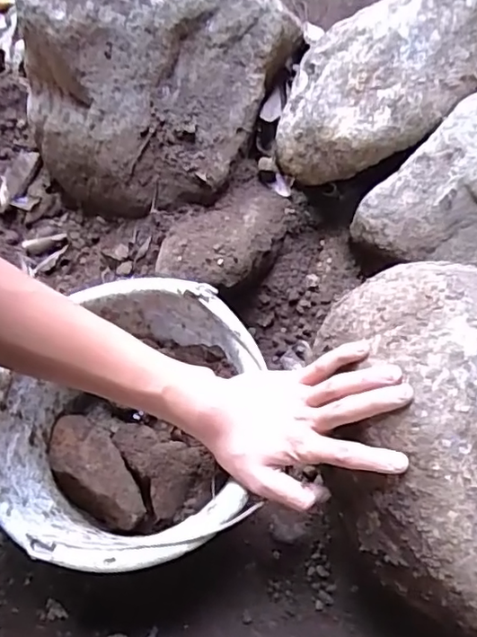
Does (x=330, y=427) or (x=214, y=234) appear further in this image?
(x=214, y=234)

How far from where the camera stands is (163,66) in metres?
0.613

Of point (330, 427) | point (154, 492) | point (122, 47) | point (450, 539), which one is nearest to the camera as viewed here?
point (450, 539)

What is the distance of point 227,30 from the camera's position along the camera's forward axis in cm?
62.6

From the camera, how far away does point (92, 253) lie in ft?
2.372

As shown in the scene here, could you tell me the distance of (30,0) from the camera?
0.597 meters

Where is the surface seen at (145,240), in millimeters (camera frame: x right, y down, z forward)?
(-106, -90, 668)

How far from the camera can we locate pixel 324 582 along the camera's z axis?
1.825 feet

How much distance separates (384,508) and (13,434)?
31.4 cm

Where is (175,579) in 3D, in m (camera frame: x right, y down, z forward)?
(-0.063, 0.263, 0.582)

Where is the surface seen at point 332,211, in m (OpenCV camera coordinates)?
(0.110, -0.125, 0.680)

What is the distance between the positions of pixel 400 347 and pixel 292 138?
332mm

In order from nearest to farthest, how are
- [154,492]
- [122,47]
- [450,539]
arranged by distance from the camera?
[450,539] < [154,492] < [122,47]

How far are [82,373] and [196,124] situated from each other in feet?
1.112

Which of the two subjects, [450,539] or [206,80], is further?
[206,80]

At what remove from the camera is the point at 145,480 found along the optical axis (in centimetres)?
54.7

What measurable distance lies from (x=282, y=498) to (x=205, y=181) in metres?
0.354

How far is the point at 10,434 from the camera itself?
0.496 metres

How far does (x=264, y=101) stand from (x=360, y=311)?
33.3 centimetres

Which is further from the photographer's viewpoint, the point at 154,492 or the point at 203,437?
the point at 154,492

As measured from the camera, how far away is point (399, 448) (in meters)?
0.389

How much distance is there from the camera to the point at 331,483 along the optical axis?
18.18 inches

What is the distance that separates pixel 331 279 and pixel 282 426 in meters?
0.275
